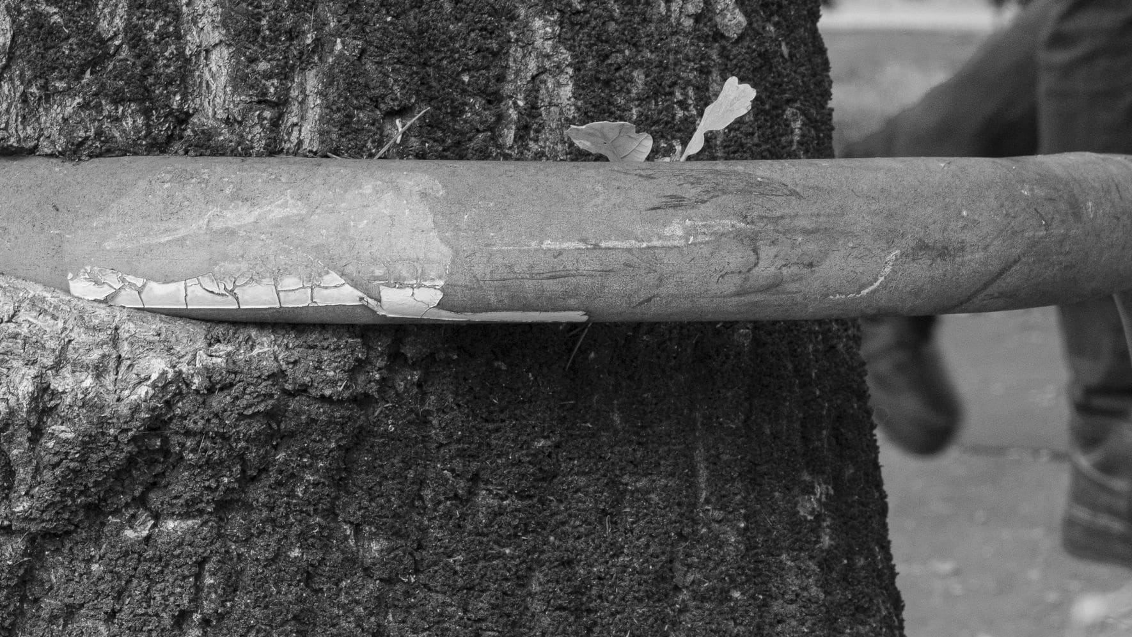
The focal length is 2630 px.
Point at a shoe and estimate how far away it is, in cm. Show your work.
Location: (1109, 500)
Edges: (1104, 562), (1115, 421)
Size in pixels = √((1115 - 1104)² + (562 - 421)²) = 141 px
Physical size ≈ 14.0 cm
Distance from the camera = focal length × physical size / size in pixels = 2630 × 14.0 / 141 = 261.1 cm
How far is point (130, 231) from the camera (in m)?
1.56
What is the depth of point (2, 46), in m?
1.62
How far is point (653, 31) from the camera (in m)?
1.67
